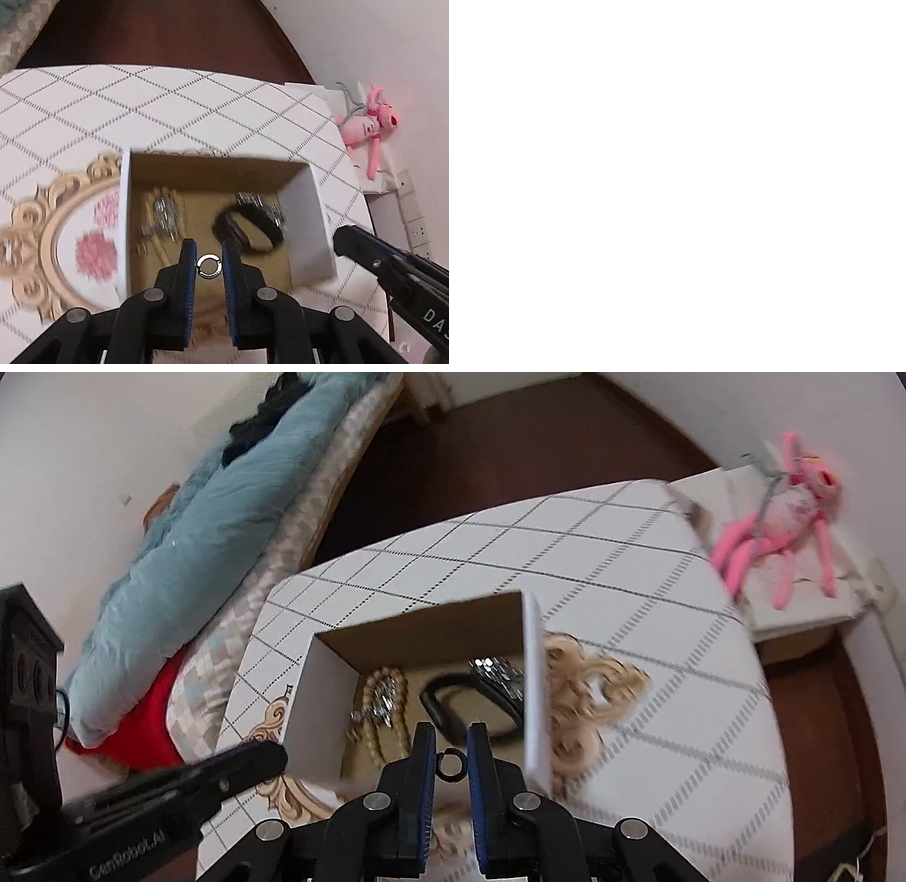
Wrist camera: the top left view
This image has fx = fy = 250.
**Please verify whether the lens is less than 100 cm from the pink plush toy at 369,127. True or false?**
true

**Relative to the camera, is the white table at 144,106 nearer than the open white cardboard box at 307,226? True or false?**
false

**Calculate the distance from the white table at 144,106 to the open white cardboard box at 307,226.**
~238 mm

